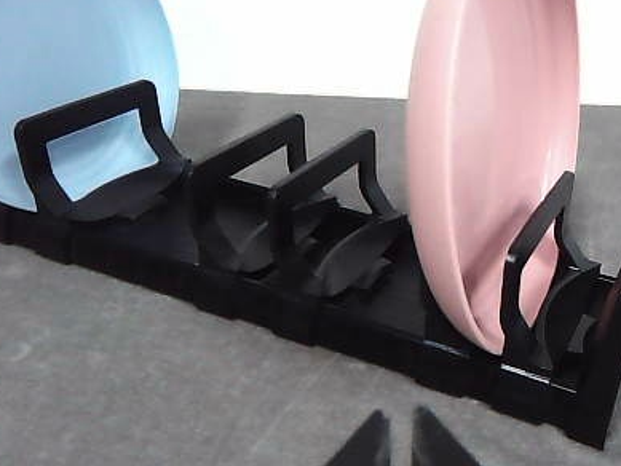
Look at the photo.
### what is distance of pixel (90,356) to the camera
Approximately 35.7 cm.

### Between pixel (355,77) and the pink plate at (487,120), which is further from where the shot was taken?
Pixel (355,77).

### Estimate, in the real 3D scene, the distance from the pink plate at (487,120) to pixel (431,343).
Approximately 12.0 cm.

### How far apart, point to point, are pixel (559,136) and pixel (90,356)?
Approximately 27.6 cm.

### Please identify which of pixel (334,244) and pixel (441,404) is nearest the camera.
Pixel (441,404).

